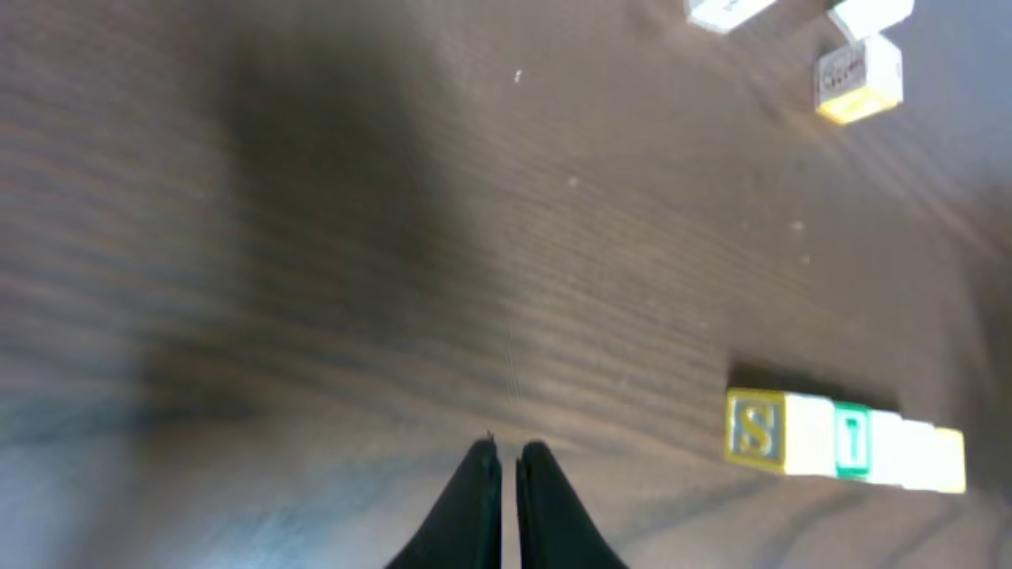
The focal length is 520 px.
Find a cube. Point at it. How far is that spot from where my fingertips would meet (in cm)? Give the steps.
Where the fingertips would meet: at (505, 467), depth ≈ 9.5 cm
Cube: at (859, 73), depth ≈ 27.1 cm
Forward = object depth - fingertip depth = 27.1 - 9.5 = 17.6 cm
Right of the fingertips ≈ 18.7 cm
Down from the fingertips ≈ -14.7 cm
Distance = √(forward² + right² + down²) = √(17.6² + 18.7² + (-14.7)²) = 29.6 cm
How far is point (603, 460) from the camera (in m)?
0.188
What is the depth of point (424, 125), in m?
0.167
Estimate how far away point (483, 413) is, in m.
0.166
